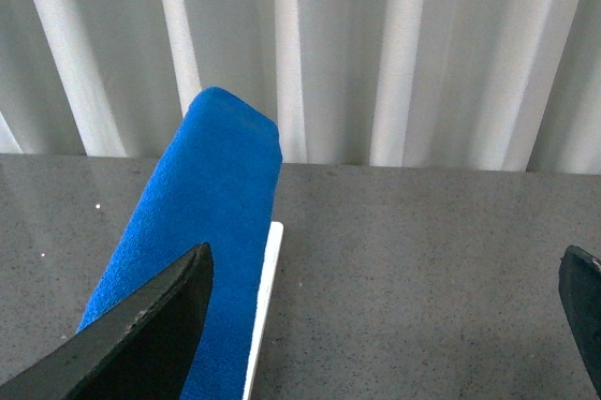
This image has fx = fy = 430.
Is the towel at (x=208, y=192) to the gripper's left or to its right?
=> Left.
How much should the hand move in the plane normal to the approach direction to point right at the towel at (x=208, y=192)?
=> 11.3 cm to the left and 10.9 cm down.
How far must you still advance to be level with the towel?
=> Around 20.3 cm.
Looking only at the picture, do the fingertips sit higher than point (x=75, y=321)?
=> Yes.
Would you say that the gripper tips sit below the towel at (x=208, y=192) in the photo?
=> Yes.
